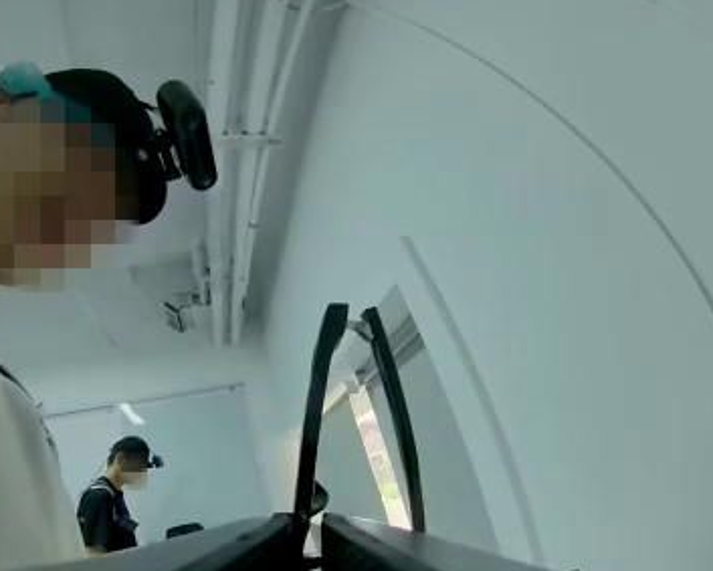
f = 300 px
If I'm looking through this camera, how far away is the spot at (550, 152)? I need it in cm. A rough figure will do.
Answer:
Approximately 56 cm.
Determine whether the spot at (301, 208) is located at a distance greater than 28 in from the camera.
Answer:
Yep
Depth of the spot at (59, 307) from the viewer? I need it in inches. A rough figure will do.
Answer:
That's 83 in.
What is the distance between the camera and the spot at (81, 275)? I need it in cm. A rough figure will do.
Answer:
232 cm or so.
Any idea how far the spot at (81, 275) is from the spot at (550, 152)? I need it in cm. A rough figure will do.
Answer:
Approximately 349 cm.
